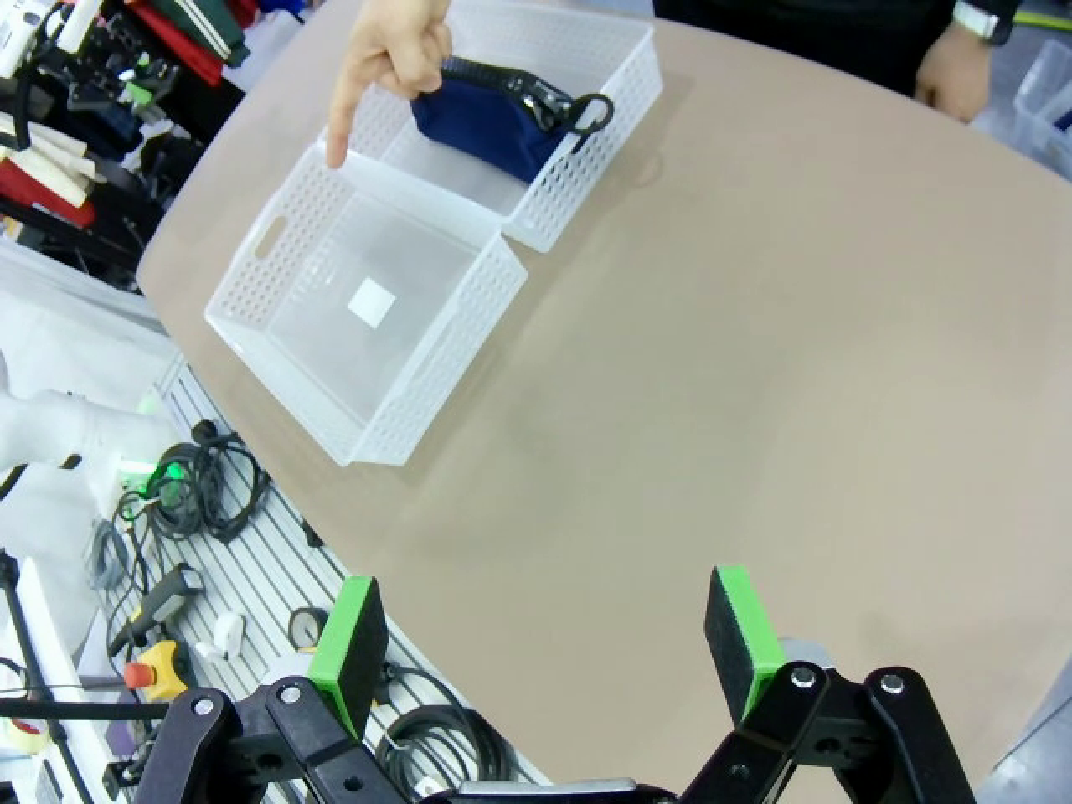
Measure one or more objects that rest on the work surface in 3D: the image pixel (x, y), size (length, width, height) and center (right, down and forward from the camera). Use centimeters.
- white plastic basket: [364, 290]; [30.3, 22.6, 7.2]; [-17.3, -10.5, 53.4] cm

